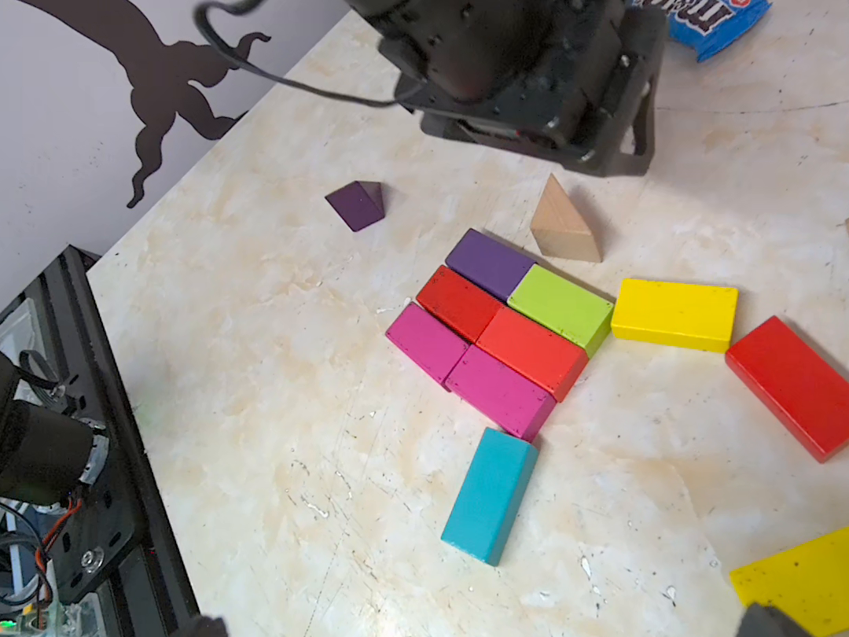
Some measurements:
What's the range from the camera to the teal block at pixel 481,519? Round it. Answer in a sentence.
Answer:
The depth of the teal block at pixel 481,519 is 11 in.
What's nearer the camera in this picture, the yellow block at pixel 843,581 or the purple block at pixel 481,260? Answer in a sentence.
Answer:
The nearer to the camera, of the yellow block at pixel 843,581 and the purple block at pixel 481,260, is the yellow block.
